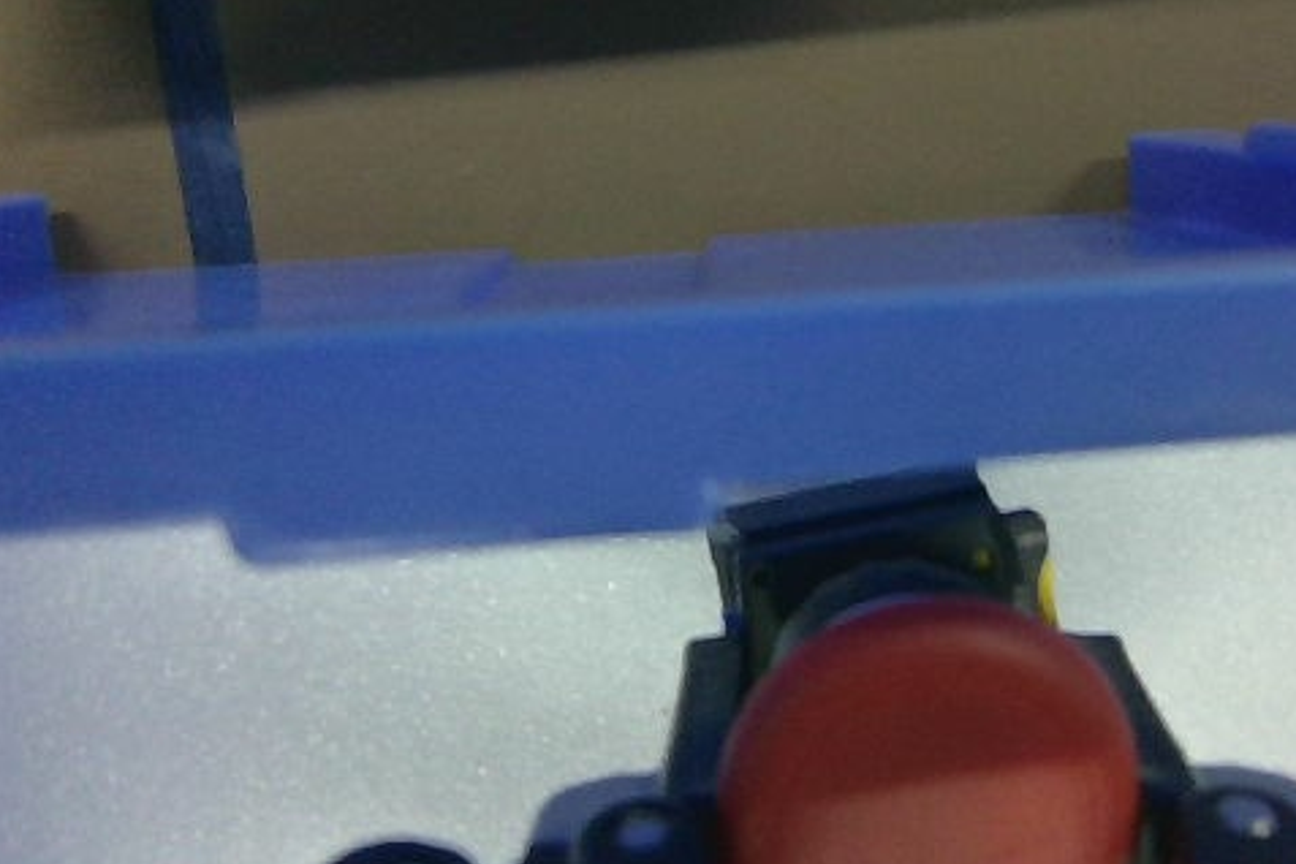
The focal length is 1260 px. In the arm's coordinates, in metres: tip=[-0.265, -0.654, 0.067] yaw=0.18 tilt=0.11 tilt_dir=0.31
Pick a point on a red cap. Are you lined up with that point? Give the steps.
Red cap: at (927, 762)
Going straight down, the gripper lands at: (902, 710)
Offset right in the image ≈ -0.006 m
Offset up in the image ≈ 0.014 m (measured parallel to the ground, though from here the point appears below the landing spot)
Image right, in the arm's axes = (cos(yaw), sin(yaw)) = (cos(0.18), sin(0.18)) = (0.984, 0.179)
Image up, in the arm's axes = (-sin(yaw), cos(yaw)) = (-0.179, 0.984)
Move = offset right × image right + offset up × image up = -0.006 × (0.984, 0.179) + 0.014 × (-0.179, 0.984) = (-0.008, 0.013) m
New position = tip + move = (-0.265, -0.654) + (-0.008, 0.013) = (-0.273, -0.641) m
Distance to move = √((-0.008)² + 0.013²) = 0.015 m
Lined up (within 0.02 m)? 0.015 < 0.02, so yes
